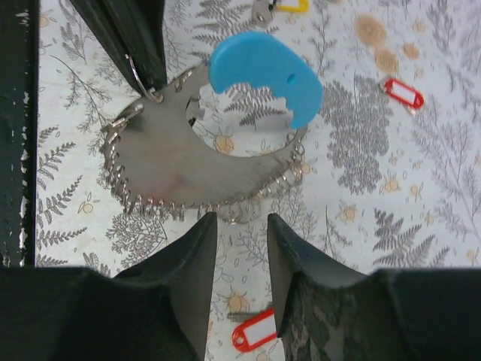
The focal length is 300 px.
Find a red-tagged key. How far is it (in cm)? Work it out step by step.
Position in the image: (256, 331)
Edges: (249, 319), (262, 344)
Size in pixels = √((262 - 249)² + (344 - 319)²) = 28 px
True size ≈ 2.3 cm
Depth = focal length · true size / size in pixels = 300 · 2.3 / 28 = 24.6 cm
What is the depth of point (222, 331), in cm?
23.7
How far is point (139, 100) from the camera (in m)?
0.124
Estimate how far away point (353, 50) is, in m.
0.320
